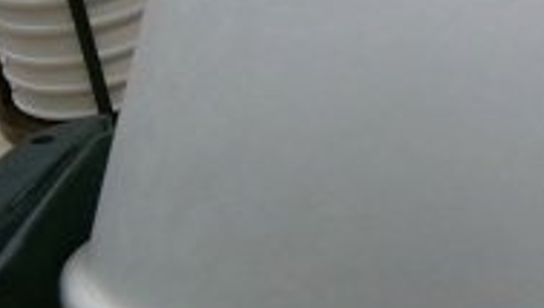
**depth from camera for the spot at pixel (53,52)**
about 28.8 cm

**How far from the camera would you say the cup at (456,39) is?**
about 5.5 cm

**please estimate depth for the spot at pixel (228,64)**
about 6.4 cm

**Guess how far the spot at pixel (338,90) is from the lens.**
about 5.8 cm

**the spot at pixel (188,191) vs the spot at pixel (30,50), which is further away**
the spot at pixel (30,50)

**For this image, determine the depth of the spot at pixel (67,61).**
about 28.9 cm

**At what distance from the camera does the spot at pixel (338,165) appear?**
about 5.8 cm

